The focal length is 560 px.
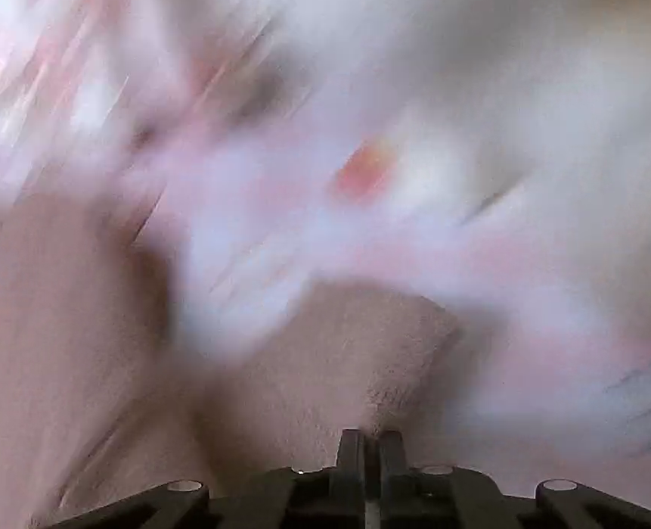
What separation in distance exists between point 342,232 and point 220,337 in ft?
0.26

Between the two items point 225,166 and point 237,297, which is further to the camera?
point 225,166

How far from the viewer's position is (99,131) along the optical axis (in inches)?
12.07

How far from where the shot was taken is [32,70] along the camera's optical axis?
0.29 m

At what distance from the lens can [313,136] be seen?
335mm

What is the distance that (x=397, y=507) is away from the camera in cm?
8.6

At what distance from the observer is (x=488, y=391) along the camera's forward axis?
216 mm

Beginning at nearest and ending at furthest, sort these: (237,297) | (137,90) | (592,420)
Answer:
1. (592,420)
2. (237,297)
3. (137,90)

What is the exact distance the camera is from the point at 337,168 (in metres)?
0.31

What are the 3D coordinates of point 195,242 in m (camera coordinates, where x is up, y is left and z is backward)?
(0.012, 0.067, -0.287)

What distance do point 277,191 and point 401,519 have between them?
0.24 m

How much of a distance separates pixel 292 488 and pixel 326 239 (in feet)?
0.65

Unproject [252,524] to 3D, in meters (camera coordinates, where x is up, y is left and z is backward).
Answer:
(-0.037, 0.011, -0.074)

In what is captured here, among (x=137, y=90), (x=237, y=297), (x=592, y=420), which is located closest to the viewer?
(x=592, y=420)

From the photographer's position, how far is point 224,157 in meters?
0.33

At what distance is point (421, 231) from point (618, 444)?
13.5 cm

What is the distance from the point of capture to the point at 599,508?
0.07m

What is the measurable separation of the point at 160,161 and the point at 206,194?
0.04 metres

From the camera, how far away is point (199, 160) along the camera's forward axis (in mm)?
332

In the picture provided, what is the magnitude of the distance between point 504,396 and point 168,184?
0.22 metres

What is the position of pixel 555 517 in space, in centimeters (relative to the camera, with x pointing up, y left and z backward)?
(-3.7, -3.4, -7.2)
